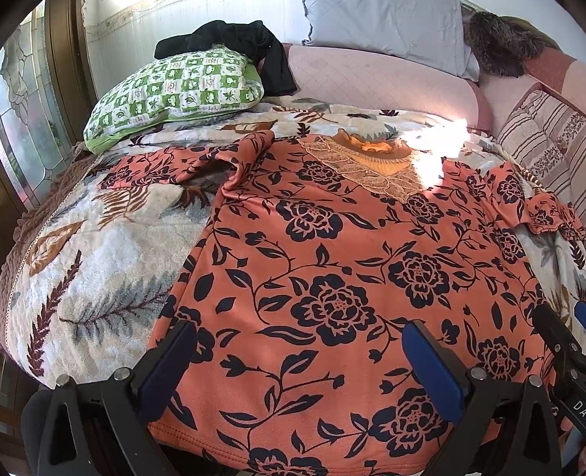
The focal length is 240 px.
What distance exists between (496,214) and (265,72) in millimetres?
667

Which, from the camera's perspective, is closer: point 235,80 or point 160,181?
point 160,181

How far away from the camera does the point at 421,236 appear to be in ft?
0.91

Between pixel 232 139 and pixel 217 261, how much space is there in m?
0.32

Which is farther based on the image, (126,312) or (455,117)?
(455,117)

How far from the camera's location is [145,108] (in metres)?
0.46

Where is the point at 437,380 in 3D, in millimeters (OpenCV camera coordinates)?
(54, 53, 67)

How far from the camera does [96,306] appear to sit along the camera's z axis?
207mm

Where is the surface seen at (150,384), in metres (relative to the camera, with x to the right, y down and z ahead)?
(-0.049, 0.048, 0.060)

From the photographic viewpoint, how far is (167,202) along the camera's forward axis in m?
0.33

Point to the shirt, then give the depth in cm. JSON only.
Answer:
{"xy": [338, 266], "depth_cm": 24.7}

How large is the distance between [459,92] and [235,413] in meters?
0.95

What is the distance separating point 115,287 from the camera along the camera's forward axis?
0.731 ft

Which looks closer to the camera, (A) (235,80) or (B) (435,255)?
(B) (435,255)

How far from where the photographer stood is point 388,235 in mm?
280

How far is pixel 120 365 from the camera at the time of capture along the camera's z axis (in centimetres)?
17.1

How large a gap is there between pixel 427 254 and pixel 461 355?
12.7 centimetres

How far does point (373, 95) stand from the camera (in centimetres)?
58.4
